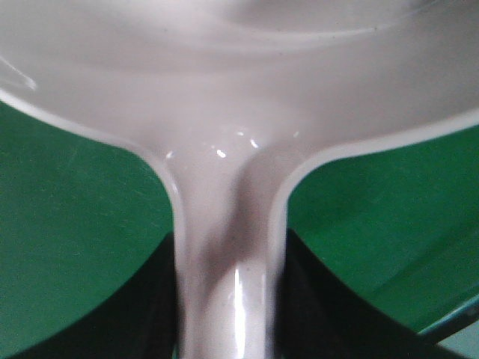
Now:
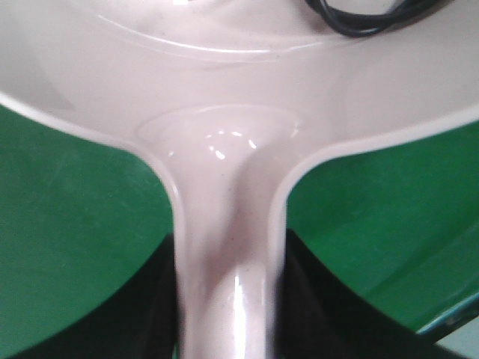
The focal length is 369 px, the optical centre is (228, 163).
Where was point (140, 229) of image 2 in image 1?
[151, 219]
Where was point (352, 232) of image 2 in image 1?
[357, 227]
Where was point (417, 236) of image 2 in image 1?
[421, 232]
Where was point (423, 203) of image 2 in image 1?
[429, 199]
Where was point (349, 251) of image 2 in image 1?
[354, 245]
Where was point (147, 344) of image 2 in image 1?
on the gripper
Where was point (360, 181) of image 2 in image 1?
[367, 177]
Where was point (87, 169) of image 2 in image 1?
[101, 159]
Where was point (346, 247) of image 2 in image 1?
[352, 240]
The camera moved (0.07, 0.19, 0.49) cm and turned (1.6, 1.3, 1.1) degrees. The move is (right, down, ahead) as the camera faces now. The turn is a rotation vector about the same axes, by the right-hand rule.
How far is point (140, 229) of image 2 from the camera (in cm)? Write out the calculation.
In image 1: (151, 219)
Lens distortion: small
With the camera's turn undone = (151, 219) rotated by (-1.6, -1.3, -1.1) degrees = (143, 231)
Parallax in x = 143 - 140 = 3 px, too small to triangulate
Depth ≈ 21.9 cm
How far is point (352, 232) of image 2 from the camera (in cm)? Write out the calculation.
In image 1: (357, 227)
Lens distortion: small
With the camera's turn undone = (357, 227) rotated by (-1.6, -1.3, -1.1) degrees = (350, 235)
Parallax in y = 235 - 232 = 3 px, too small to triangulate
Depth ≈ 19.5 cm
